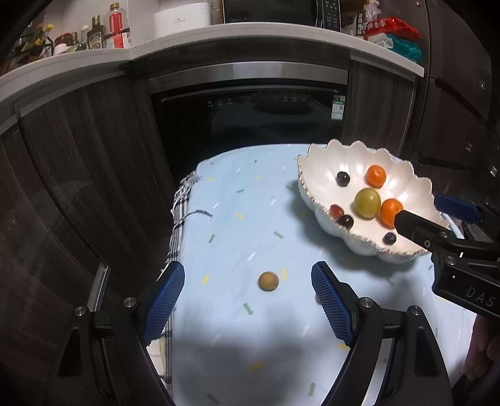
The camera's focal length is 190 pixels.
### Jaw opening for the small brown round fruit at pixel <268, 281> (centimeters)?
About 2.3 cm

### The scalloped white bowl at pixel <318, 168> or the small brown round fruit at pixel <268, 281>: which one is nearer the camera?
The small brown round fruit

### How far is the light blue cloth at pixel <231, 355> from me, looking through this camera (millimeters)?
About 157 mm

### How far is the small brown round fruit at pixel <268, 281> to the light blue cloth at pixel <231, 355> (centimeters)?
About 9.3 cm

